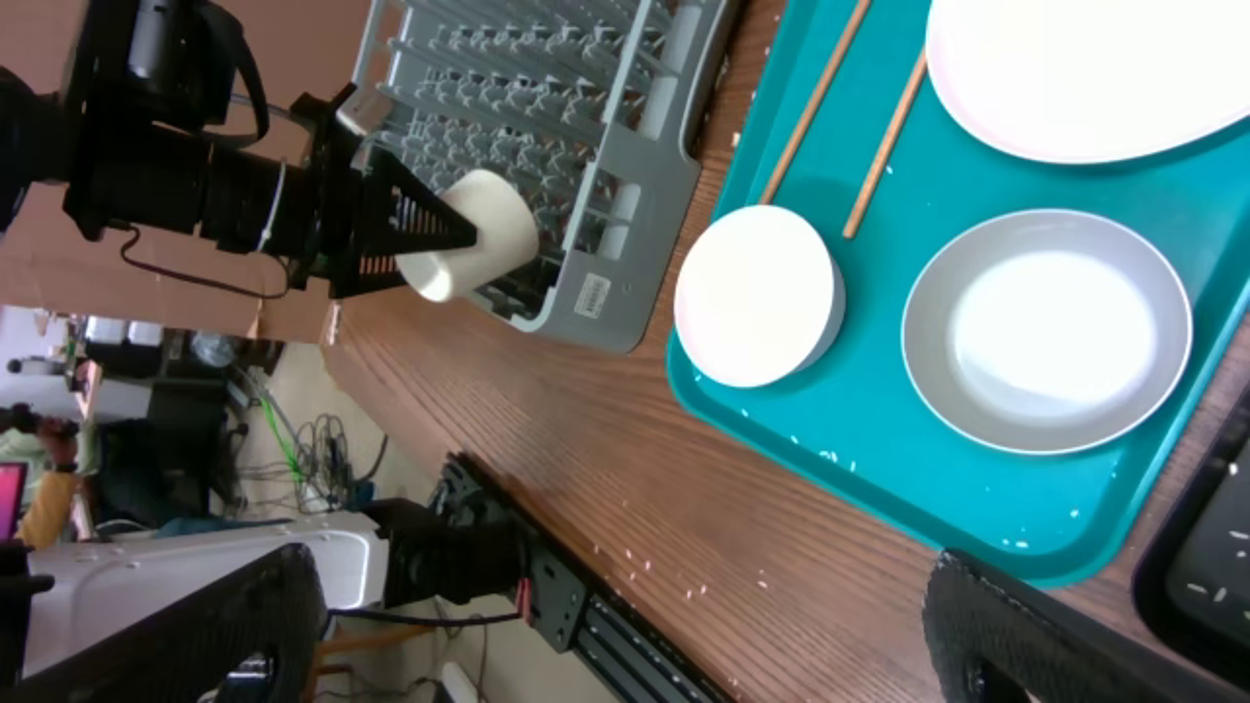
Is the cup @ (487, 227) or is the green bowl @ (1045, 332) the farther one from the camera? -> That's the cup.
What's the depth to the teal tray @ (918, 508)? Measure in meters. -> 0.374 m.
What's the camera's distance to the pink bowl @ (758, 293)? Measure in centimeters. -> I'd say 43.7 cm.
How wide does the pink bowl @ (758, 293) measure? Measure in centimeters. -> Best guess: 11.8 cm.
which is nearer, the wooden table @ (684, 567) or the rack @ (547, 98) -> The wooden table is nearer.
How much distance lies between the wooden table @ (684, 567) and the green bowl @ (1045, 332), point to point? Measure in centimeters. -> Just about 29.3 cm.
